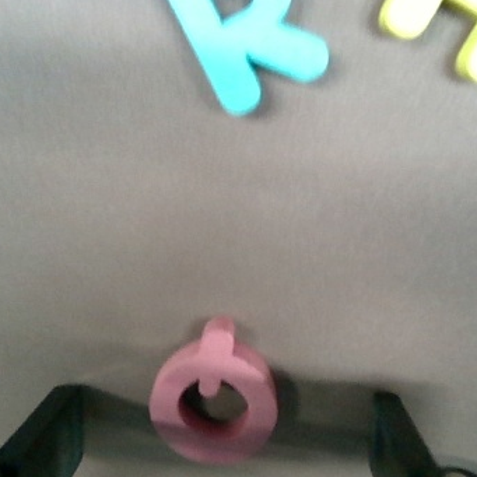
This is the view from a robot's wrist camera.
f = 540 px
What movement along the gripper's own three axes takes its tips to the pink letter at (216, 403)?
0.1 centimetres left, then 1.4 centimetres up, then 2.0 centimetres back.

